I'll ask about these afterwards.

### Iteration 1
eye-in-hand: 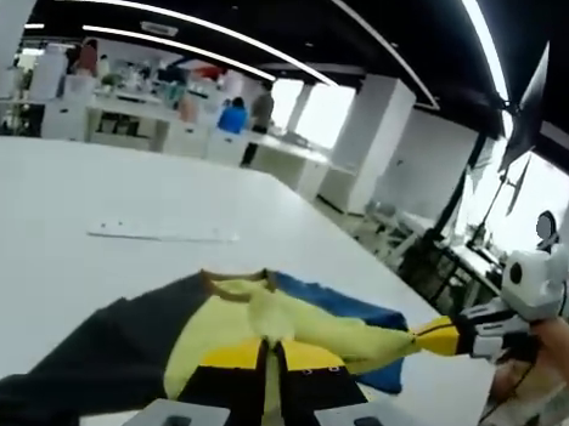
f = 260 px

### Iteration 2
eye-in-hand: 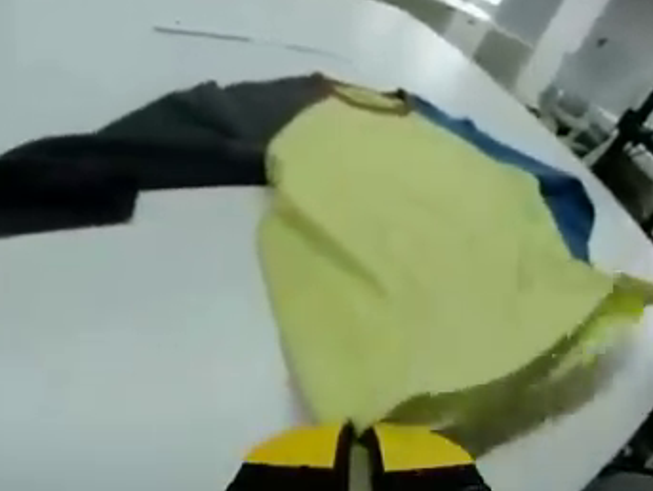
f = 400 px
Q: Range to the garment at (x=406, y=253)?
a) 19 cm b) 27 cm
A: b)
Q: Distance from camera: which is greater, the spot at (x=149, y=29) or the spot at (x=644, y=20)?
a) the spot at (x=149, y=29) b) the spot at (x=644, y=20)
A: b)
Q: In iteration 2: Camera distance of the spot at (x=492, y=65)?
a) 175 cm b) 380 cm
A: b)
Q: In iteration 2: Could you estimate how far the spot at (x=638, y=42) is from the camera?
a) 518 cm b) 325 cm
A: b)
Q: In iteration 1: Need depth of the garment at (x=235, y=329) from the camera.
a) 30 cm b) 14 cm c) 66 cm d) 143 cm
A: a)
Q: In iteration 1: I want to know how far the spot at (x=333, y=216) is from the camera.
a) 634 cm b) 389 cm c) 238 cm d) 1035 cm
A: b)
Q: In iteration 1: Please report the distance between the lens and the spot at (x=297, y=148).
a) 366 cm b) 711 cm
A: a)
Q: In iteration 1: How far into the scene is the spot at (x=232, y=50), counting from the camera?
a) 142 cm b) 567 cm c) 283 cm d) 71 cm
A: b)
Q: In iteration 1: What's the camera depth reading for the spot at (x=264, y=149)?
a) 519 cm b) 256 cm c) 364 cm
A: c)
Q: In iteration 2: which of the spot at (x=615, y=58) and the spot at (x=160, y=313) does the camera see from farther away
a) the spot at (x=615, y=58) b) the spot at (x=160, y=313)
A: a)
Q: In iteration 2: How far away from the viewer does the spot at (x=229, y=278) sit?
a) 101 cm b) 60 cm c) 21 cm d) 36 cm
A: c)
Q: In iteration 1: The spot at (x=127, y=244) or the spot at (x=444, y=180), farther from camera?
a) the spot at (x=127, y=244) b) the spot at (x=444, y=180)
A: b)
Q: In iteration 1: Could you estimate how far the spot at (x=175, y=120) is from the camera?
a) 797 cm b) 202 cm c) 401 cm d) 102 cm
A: b)
